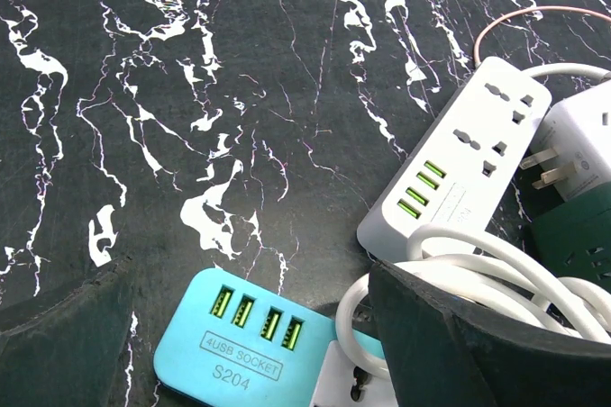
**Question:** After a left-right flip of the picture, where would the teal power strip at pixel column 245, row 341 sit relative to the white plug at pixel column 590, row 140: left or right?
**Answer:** Right.

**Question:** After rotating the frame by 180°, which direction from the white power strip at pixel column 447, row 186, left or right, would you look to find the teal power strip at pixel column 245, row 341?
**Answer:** Right.

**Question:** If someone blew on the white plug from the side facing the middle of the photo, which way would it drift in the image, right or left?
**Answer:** Right.

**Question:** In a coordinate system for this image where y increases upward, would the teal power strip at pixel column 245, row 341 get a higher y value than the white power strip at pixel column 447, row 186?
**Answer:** No.

